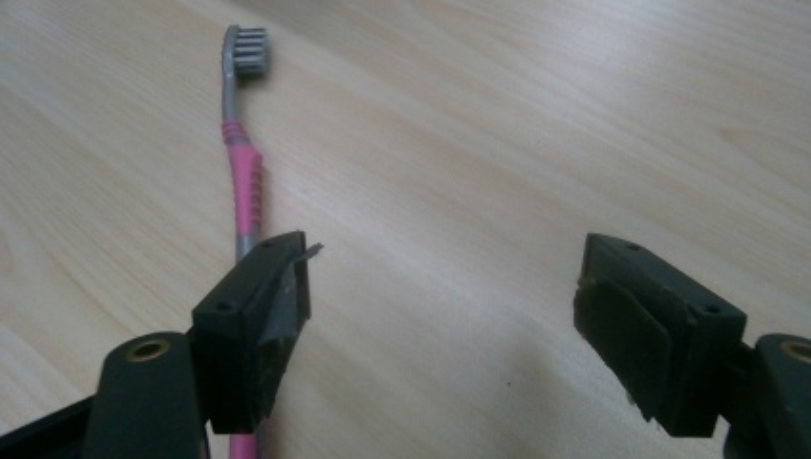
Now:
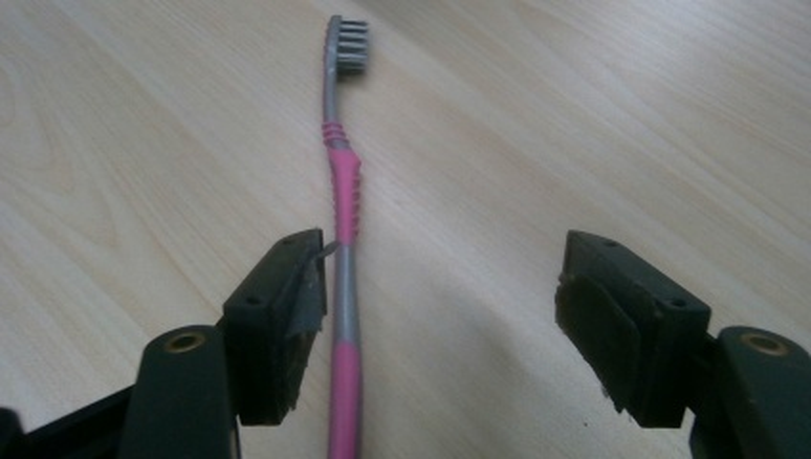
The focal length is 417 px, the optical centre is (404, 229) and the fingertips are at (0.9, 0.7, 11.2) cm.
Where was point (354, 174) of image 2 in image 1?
[254, 167]
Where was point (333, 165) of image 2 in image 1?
[232, 161]
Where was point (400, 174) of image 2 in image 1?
[305, 164]
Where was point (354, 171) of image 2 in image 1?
[254, 164]
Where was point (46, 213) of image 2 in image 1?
out of view
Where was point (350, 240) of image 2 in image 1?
[251, 229]
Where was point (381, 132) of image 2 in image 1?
[285, 128]
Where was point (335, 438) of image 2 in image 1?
[235, 454]
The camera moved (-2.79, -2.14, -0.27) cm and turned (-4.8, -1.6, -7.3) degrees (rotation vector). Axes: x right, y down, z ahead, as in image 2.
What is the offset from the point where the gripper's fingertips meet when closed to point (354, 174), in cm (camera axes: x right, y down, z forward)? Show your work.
In image 1: (254, 167)
Lens distortion: small
Without the rotation = (254, 167) rotated by (4.8, 1.6, 7.3) degrees = (276, 113)
Disparity in x = 276 − 354 = -78 px
Pixels from centre = 276 − 404 = -128 px
Depth = (focal length × move right − pixels from centre × move ahead) / disparity = (417 × (-2.79) − (-128) × (-0.27)) / (-78) = (-1163.43 − 34.56) / (-78) = -1197.99 / (-78) = 15.4 cm
Right of the camera = (x − centre x) × depth / focal length = (354 − 404) × 15.4 / 417 = -1.8 cm
Down from the camera = (y − centre y) × depth / focal length = (174 − 229) × 15.4 / 417 = -2.0 cm
From the fingertips = (right, down, depth) − fingertips = (-1.8, -2.0, 15.4) − (0.9, 0.7, 11.2) = (-2.7, -2.7, 4.2) cm
If I closed now, would that point be between the fingertips? no
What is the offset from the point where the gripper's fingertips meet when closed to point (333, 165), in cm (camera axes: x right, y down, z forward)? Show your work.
In image 1: (232, 161)
Lens distortion: small
Without the rotation = (232, 161) rotated by (4.8, 1.6, 7.3) degrees = (255, 105)
Disparity in x = 255 − 333 = -78 px
Pixels from centre = 255 − 404 = -149 px
Depth = (focal length × move right − pixels from centre × move ahead) / disparity = (417 × (-2.79) − (-149) × (-0.27)) / (-78) = (-1163.43 − 40.23) / (-78) = -1203.66 / (-78) = 15.4 cm
Right of the camera = (x − centre x) × depth / focal length = (333 − 404) × 15.4 / 417 = -2.6 cm
Down from the camera = (y − centre y) × depth / focal length = (165 − 229) × 15.4 / 417 = -2.4 cm
From the fingertips = (right, down, depth) − fingertips = (-2.6, -2.4, 15.4) − (0.9, 0.7, 11.2) = (-3.5, -3.1, 4.2) cm
If I closed now, would that point be between the fingertips? no
